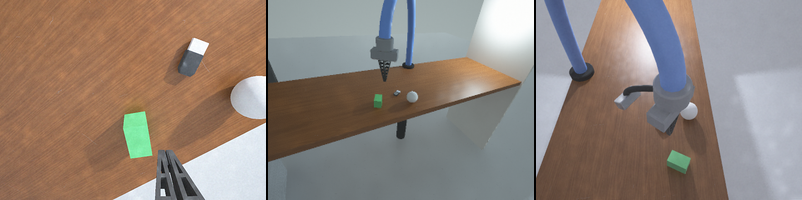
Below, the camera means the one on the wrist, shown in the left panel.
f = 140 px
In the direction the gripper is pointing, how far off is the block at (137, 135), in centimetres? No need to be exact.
Roughly 7 centimetres.
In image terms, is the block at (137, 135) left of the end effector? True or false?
True.
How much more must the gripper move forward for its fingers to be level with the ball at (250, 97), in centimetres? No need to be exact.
Roughly 6 centimetres.
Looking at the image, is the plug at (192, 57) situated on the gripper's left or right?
Right.
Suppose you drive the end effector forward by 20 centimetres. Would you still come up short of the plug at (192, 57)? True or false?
False.
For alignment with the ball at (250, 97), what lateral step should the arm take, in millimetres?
114 millimetres to the right.
